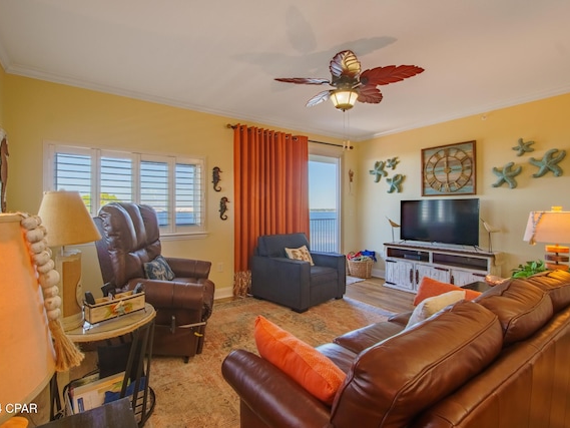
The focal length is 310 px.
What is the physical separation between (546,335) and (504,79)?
10.2 feet

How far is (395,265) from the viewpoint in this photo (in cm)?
472

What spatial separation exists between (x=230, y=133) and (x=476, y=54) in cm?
295

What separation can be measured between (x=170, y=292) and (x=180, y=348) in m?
0.51

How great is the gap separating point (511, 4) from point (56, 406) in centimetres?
379

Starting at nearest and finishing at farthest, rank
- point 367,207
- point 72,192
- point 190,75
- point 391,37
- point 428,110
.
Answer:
point 72,192
point 391,37
point 190,75
point 428,110
point 367,207

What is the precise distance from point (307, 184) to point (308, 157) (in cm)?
46

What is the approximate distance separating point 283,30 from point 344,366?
7.59 feet

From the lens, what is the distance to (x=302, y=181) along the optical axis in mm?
4953

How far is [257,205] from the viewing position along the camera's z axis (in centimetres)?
447

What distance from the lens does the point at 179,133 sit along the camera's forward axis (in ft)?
12.9

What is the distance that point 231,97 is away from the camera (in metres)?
3.72

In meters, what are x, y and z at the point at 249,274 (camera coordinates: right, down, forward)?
(-0.50, 0.86, 4.38)

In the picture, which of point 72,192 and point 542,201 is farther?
point 542,201

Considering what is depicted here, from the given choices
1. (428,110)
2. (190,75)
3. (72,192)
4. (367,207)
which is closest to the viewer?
(72,192)

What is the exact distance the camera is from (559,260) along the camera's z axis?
8.41 ft

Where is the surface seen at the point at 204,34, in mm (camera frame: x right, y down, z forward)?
(-625, -1399, 2390)

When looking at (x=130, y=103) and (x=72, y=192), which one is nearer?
(x=72, y=192)

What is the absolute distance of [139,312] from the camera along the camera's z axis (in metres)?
1.88

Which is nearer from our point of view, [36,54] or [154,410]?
[154,410]

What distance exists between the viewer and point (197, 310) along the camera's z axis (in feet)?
8.13

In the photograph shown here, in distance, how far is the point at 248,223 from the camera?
4423 millimetres

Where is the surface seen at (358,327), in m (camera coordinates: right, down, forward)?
(0.77, 1.19, 3.23)
